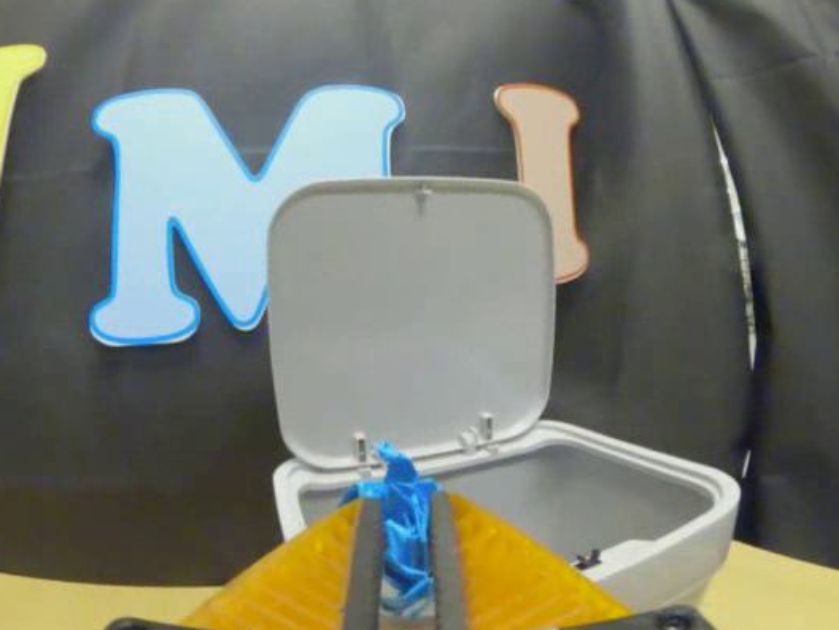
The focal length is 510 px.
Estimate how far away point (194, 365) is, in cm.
53.0
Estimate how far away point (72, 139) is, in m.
0.485
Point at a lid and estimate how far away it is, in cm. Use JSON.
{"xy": [367, 341], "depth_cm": 34.3}
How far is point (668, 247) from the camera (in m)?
0.753
